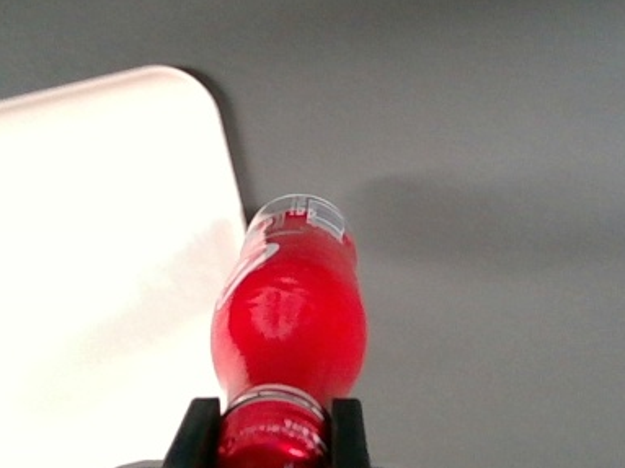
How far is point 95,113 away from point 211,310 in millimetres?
141

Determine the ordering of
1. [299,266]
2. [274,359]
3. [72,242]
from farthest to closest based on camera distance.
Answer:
[72,242] → [299,266] → [274,359]

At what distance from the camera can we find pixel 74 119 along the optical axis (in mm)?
376

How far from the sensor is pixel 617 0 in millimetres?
351

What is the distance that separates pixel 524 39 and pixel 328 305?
0.252m

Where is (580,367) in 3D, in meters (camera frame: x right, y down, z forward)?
(0.172, 0.086, 0.407)

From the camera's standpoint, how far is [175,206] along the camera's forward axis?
38.7cm

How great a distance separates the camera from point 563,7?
1.159 feet

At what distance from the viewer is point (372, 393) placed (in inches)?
16.39

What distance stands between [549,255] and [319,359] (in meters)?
0.266

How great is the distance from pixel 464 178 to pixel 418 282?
71 millimetres

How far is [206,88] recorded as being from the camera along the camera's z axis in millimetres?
370

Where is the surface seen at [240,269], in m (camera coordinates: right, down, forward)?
(-0.023, 0.011, 0.198)

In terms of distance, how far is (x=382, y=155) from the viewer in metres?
0.377

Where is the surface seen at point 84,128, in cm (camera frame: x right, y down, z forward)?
(-13.9, -6.4, 37.8)

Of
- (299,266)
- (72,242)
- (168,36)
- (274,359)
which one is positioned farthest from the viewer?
(72,242)

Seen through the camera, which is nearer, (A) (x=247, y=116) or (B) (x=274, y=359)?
(B) (x=274, y=359)

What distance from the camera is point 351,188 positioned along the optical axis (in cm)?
38.2

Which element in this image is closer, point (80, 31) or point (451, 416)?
point (80, 31)

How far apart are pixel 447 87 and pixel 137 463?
32.0cm

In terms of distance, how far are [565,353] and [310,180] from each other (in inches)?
7.78

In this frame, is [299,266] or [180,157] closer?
[299,266]

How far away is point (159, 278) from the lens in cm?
39.9
